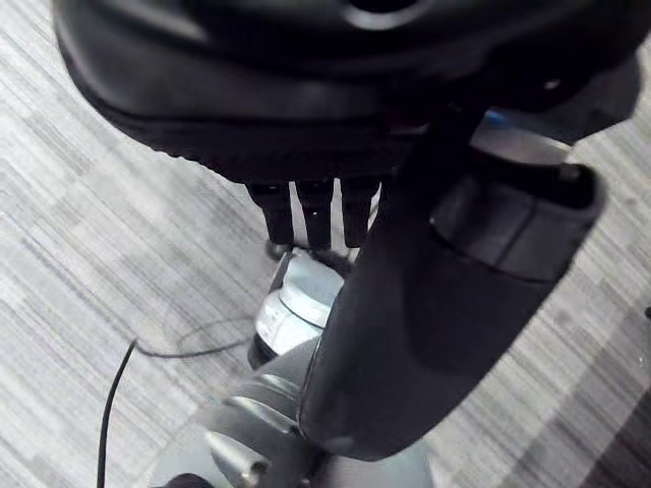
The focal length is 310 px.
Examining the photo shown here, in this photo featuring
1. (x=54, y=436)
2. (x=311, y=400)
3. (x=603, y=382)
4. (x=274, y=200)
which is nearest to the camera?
(x=311, y=400)

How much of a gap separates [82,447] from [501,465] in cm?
89.2

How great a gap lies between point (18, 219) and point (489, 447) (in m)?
1.12

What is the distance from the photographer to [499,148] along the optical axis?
0.140 feet

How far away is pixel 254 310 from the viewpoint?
67.2 centimetres

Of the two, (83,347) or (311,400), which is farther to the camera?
(83,347)

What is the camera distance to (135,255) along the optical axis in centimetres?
65.1

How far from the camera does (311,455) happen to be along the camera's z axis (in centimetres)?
15.5

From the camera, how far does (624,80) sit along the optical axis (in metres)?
0.04

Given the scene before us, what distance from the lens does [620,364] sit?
2.514ft

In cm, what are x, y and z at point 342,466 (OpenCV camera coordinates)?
(0.0, 10.1, 15.0)

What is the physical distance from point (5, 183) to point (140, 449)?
613 mm

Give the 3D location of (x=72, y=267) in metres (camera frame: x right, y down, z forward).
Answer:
(-0.553, 0.023, 0.636)

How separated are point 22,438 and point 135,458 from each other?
22.7 centimetres

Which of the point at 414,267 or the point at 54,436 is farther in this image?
the point at 54,436

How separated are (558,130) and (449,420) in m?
0.78

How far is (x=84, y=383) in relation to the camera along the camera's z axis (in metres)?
0.63

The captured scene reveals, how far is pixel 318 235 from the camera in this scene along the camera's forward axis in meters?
0.17

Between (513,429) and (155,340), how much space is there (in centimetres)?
81.3

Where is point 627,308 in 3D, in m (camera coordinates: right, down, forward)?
(0.717, 0.130, 0.779)

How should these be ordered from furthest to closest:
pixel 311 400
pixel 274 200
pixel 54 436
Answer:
pixel 54 436, pixel 274 200, pixel 311 400

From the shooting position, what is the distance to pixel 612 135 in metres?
0.80

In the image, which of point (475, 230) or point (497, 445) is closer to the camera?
point (475, 230)
